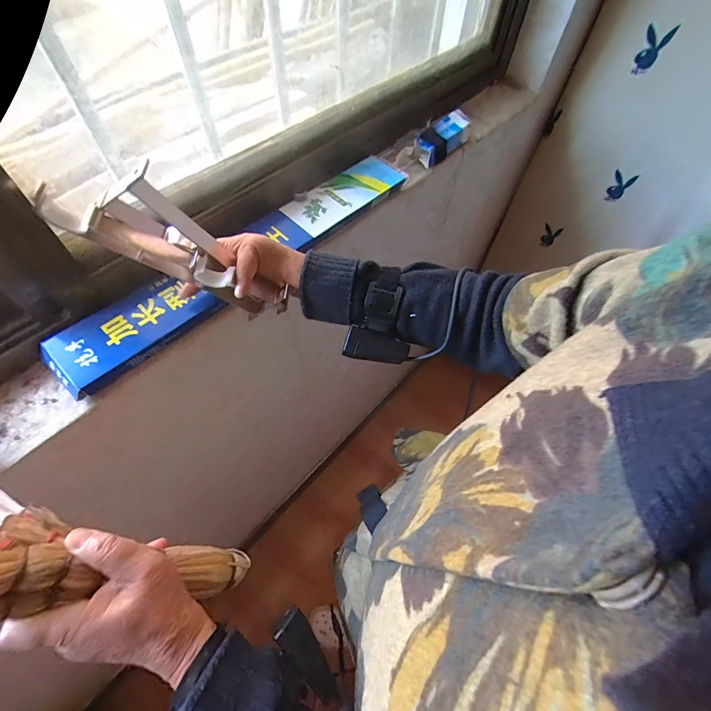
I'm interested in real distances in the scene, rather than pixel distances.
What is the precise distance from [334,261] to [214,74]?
2.012 feet

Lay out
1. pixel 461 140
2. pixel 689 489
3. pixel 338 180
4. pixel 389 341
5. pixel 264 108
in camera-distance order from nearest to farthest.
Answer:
1. pixel 689 489
2. pixel 389 341
3. pixel 338 180
4. pixel 461 140
5. pixel 264 108

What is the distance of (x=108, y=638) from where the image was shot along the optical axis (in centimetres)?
24.1

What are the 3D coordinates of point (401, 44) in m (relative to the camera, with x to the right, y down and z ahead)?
(0.087, -0.590, 0.671)

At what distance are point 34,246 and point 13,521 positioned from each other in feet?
0.732

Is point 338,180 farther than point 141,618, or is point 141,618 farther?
point 338,180

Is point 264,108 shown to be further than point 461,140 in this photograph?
Yes

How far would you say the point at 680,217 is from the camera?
0.730m

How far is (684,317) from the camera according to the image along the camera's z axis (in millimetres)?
168

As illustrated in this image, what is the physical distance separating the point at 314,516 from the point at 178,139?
130.3 cm

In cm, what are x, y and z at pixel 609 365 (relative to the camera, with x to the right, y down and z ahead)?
(13.4, 0.6, 18.6)

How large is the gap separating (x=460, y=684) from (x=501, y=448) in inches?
4.37

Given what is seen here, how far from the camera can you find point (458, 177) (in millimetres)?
700

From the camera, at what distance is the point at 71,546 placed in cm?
25.4

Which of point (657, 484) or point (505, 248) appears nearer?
point (657, 484)

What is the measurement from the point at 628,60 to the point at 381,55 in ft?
1.514

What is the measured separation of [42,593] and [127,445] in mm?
205

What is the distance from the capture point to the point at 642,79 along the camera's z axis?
626 millimetres

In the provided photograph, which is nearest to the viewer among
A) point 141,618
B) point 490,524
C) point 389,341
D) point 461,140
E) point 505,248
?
point 490,524

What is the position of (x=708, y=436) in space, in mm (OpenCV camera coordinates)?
(100, 23, 101)

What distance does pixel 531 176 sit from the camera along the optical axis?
2.863 feet

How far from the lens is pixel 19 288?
1.066 feet

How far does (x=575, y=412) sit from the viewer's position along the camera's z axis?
178 millimetres
